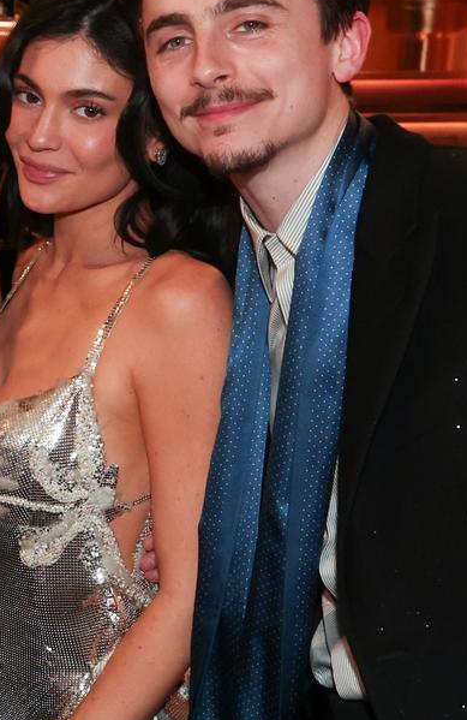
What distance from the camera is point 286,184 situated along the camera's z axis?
154 centimetres

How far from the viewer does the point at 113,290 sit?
1.76m

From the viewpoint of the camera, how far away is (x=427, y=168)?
147 cm

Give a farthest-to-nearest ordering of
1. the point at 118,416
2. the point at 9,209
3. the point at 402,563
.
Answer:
the point at 9,209
the point at 118,416
the point at 402,563

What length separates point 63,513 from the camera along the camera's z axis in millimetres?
1674

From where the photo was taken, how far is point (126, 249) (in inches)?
71.3

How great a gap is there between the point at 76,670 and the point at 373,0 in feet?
42.5

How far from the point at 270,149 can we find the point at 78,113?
0.37m

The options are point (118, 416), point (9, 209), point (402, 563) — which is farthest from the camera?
point (9, 209)

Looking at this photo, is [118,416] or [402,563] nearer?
[402,563]

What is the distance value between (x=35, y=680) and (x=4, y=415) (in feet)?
1.19

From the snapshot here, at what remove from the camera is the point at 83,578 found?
1.69 metres

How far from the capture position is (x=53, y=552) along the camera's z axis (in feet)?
5.50

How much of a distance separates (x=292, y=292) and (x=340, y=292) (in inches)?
2.7

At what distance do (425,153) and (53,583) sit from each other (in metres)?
0.74

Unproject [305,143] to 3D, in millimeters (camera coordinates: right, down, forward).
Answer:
(86, -257, 1524)

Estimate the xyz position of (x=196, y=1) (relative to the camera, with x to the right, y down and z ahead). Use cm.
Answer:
(-4, -42, 149)

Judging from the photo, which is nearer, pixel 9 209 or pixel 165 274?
pixel 165 274

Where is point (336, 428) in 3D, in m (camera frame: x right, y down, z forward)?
(0.12, 0.08, 1.50)

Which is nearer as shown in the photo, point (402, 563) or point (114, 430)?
point (402, 563)

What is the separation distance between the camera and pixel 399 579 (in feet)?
4.42

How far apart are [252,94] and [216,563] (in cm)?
57

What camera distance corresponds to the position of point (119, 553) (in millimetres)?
1692
